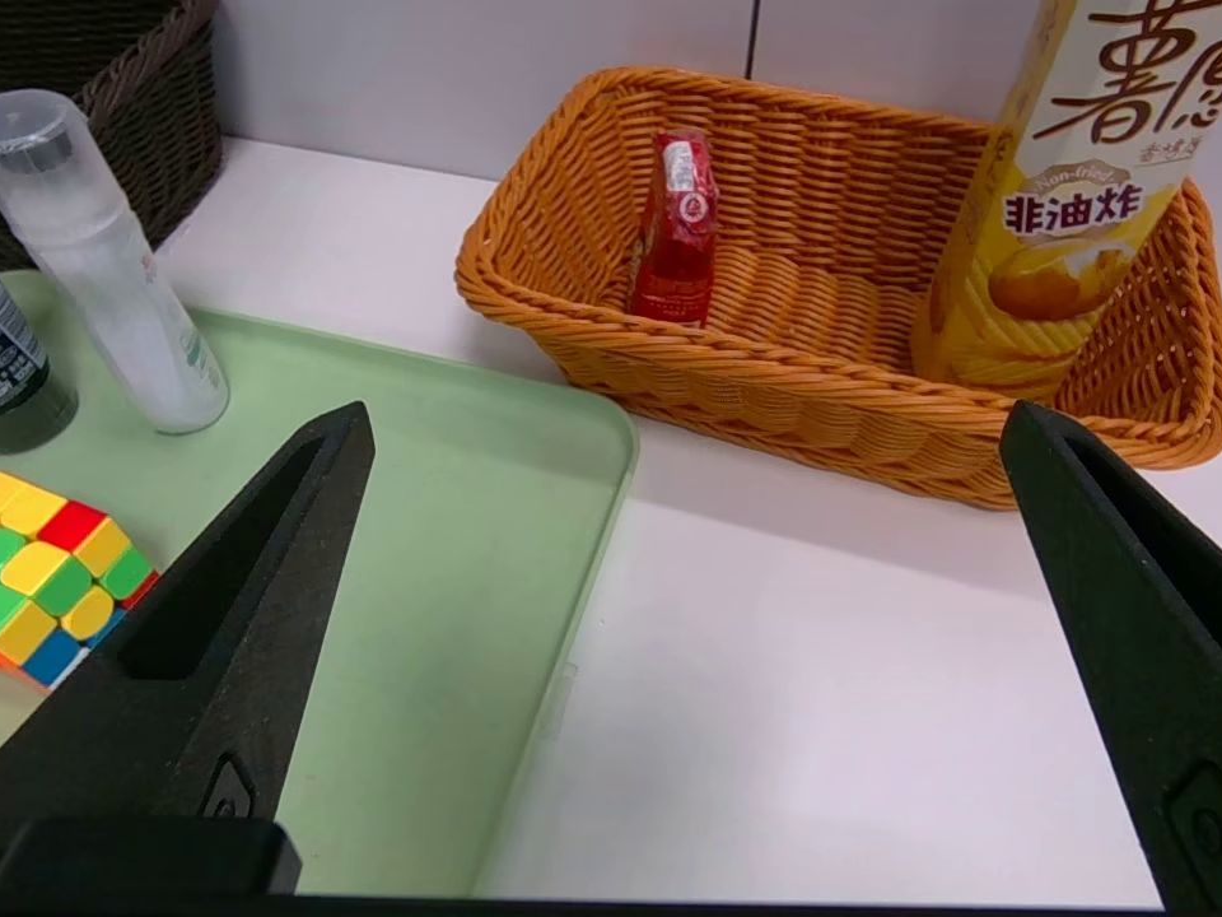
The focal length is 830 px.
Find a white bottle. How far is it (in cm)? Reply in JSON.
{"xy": [21, 131], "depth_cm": 27.5}
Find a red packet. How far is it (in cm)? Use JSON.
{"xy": [671, 294], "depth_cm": 36.9}
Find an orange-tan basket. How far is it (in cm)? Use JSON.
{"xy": [845, 173], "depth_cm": 41.9}
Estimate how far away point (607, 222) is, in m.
0.44
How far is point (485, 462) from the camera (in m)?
0.39
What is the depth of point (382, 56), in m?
0.47
